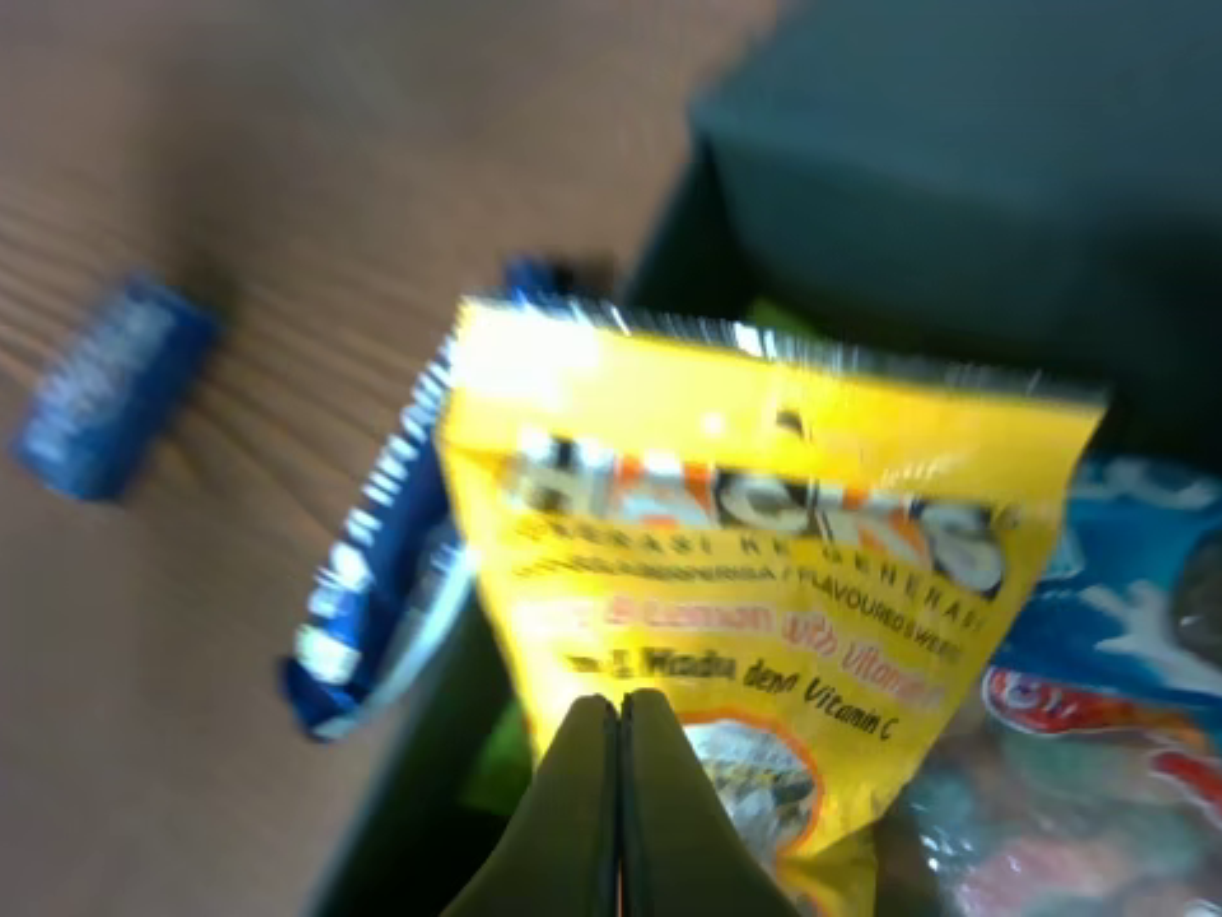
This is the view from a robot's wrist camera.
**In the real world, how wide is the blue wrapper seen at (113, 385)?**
4.1 centimeters.

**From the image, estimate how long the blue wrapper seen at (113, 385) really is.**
7.6 centimeters.

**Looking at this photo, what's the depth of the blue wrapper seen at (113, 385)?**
27.5 centimeters.

